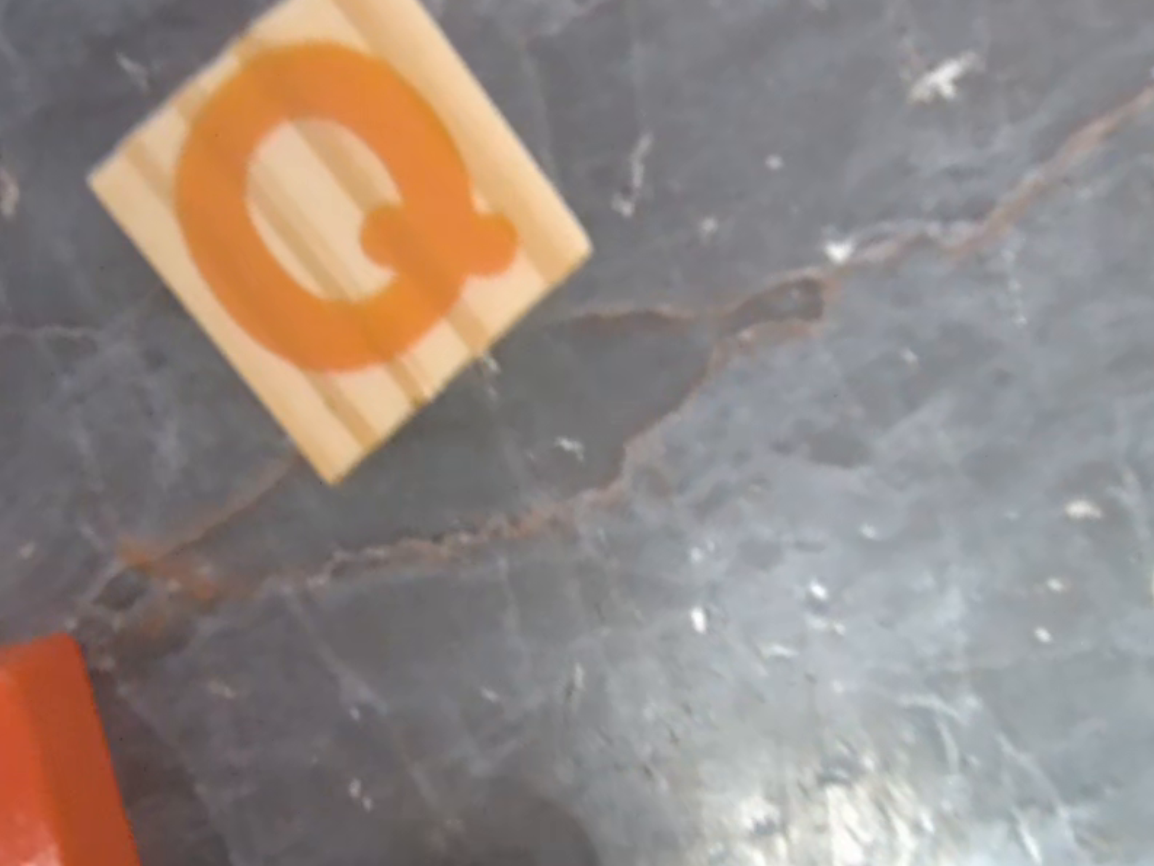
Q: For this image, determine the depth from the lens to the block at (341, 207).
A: About 79 millimeters.
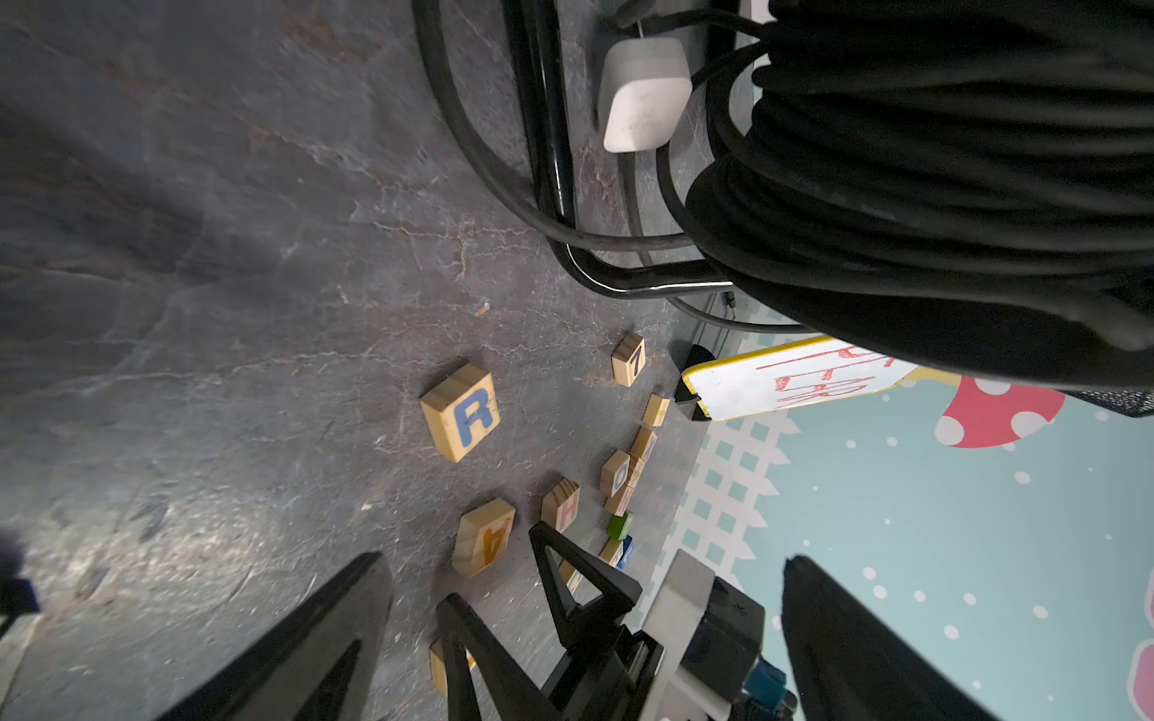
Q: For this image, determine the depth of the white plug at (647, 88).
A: About 175 millimeters.
